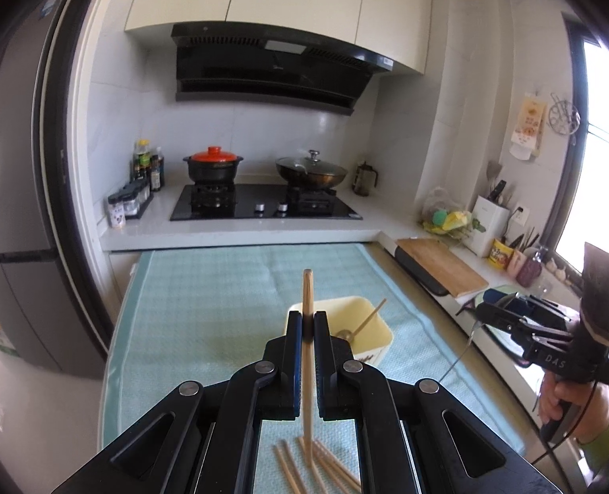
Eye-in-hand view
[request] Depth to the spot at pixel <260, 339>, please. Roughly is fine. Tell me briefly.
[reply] 482 millimetres.
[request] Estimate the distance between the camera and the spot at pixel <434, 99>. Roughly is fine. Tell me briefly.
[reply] Around 823 millimetres.
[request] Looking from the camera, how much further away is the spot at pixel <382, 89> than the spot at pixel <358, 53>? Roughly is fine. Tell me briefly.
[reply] 401 millimetres.
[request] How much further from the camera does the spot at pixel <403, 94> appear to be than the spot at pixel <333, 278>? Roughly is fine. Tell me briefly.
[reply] I'd say 278 millimetres.
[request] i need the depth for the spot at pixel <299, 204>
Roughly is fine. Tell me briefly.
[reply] It's about 1013 millimetres away.
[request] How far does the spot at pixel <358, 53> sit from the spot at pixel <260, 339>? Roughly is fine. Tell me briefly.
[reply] Around 1048 millimetres, point to point.
